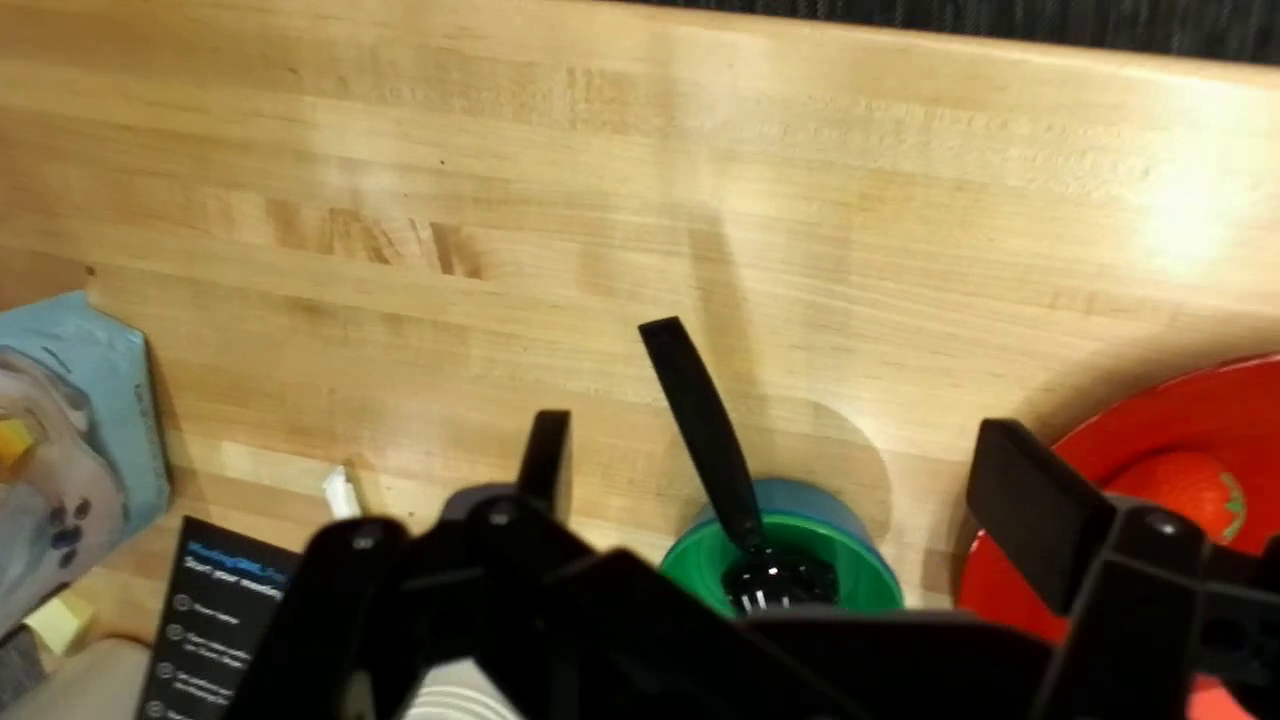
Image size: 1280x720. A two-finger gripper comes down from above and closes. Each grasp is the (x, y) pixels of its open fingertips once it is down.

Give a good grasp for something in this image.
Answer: [[672, 431], [765, 414]]

